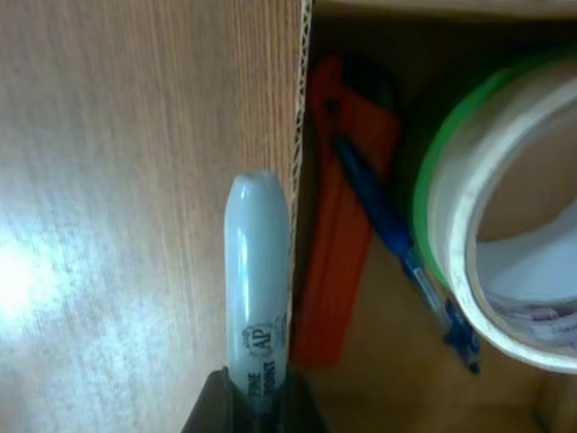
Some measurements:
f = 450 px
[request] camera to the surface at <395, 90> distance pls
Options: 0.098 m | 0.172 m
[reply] 0.172 m
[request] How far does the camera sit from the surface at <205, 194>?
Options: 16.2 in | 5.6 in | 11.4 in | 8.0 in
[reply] 8.0 in
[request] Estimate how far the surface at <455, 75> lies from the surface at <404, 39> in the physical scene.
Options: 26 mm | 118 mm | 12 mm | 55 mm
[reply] 26 mm
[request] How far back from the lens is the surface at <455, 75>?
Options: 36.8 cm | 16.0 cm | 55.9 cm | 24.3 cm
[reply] 16.0 cm
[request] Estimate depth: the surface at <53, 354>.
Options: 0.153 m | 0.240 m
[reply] 0.240 m
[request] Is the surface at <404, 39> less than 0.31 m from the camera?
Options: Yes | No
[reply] Yes
